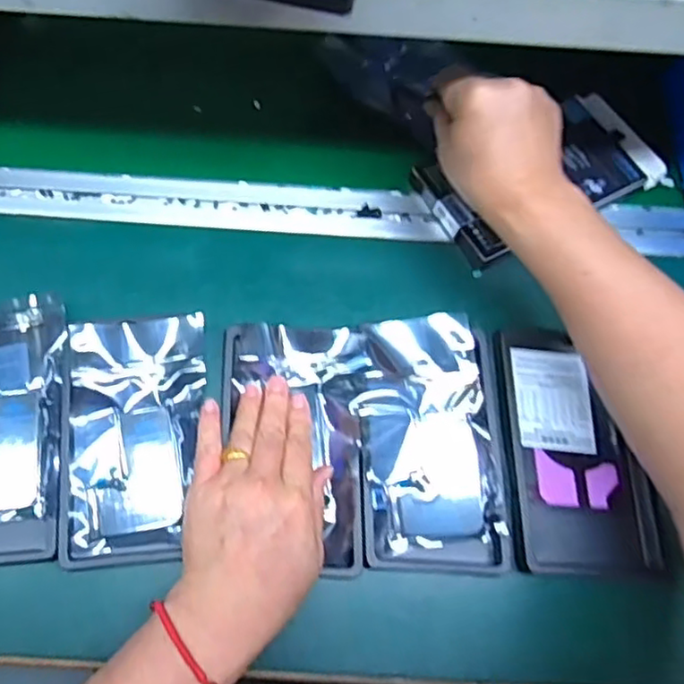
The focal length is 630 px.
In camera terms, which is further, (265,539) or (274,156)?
(274,156)

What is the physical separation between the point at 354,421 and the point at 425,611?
120 mm

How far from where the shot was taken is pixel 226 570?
0.369 meters

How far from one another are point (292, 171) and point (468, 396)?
0.240m

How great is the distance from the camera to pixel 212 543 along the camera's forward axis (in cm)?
37.3

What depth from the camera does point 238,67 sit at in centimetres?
51.0

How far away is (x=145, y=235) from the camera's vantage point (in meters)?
0.475

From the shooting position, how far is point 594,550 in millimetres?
461

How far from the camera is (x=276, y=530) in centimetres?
37.5

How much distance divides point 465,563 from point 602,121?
0.374m

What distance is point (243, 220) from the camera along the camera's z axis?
49.4cm

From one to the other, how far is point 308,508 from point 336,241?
0.210m

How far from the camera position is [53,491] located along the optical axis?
0.402 metres

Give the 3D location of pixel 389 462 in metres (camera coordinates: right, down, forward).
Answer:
(0.028, 0.078, 0.450)

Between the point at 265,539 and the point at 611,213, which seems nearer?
the point at 265,539

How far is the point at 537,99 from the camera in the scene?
1.350 ft

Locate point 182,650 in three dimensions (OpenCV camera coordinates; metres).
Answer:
(-0.087, 0.160, 0.349)

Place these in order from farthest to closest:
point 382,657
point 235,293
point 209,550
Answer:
point 235,293, point 382,657, point 209,550

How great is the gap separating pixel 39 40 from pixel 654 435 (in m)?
0.535

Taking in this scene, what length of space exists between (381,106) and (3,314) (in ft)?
1.131

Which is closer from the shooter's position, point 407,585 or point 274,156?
point 407,585

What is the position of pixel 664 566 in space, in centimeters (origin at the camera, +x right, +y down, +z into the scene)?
(19.7, 13.7, 46.4)

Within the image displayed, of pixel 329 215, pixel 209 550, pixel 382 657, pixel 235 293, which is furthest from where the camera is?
pixel 329 215
